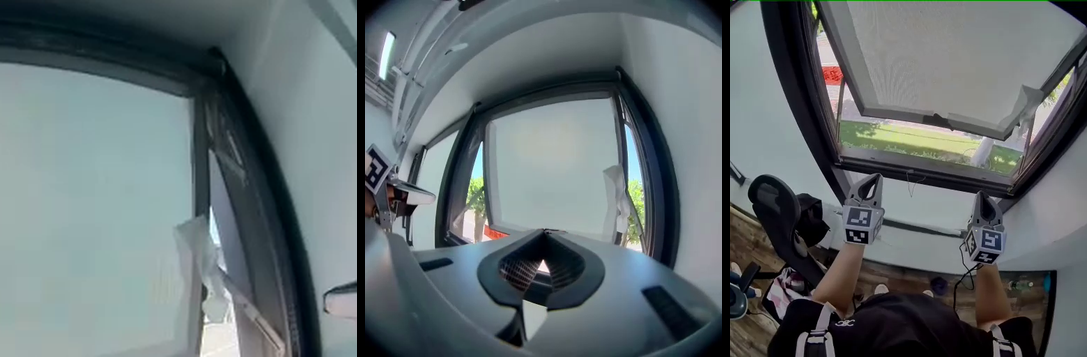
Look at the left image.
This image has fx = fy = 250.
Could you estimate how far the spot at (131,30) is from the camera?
about 0.550 meters
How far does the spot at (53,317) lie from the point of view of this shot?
about 0.426 meters
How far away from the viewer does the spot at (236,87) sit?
about 0.727 meters
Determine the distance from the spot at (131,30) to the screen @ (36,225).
about 0.471 meters
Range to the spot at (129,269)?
about 0.569 meters
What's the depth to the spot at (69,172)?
about 0.510 meters
